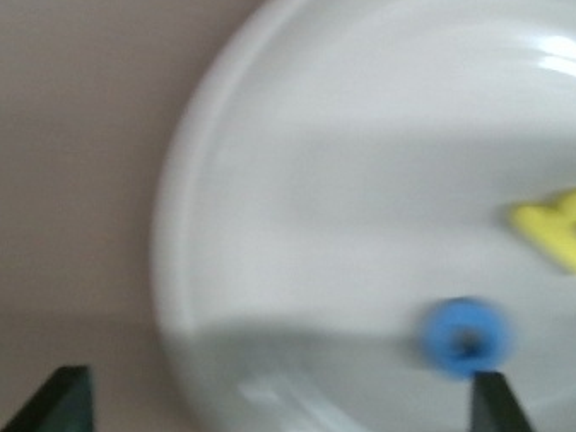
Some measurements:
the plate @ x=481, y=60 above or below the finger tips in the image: above
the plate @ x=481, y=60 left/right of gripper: right
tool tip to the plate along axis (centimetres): 4
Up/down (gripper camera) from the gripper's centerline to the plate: up
